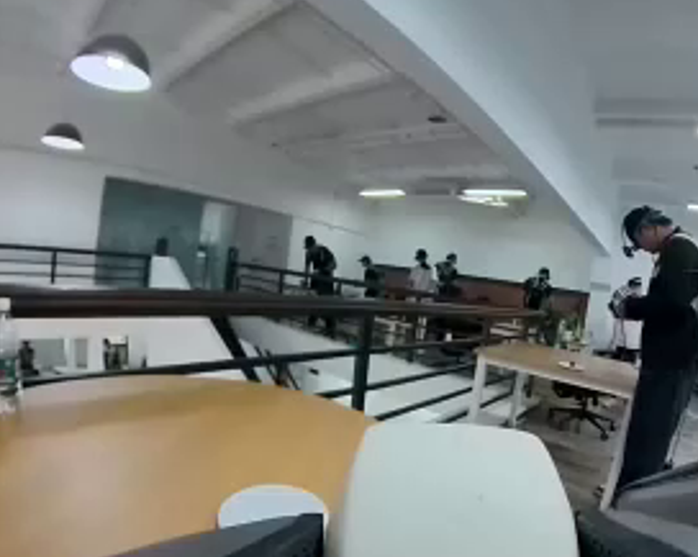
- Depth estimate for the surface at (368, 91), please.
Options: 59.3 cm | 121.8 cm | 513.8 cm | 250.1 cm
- 513.8 cm
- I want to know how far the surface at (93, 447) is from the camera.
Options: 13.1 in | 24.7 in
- 24.7 in
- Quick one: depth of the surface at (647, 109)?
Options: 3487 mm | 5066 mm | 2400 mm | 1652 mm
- 3487 mm
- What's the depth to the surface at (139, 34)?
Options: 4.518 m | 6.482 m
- 4.518 m
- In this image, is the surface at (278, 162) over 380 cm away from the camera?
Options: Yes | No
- Yes
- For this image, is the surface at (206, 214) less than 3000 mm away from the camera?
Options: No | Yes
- No
